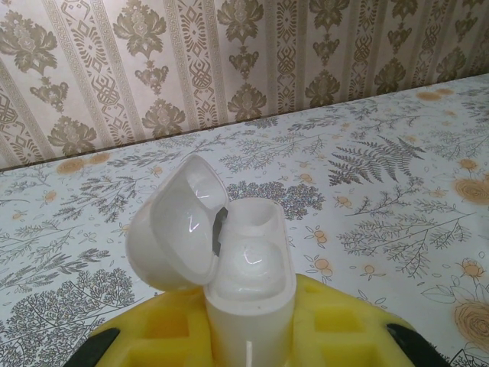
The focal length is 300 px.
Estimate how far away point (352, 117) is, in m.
0.50
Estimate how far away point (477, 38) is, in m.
0.57
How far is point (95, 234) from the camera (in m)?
0.33
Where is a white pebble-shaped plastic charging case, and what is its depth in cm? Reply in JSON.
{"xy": [184, 245], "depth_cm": 6.3}
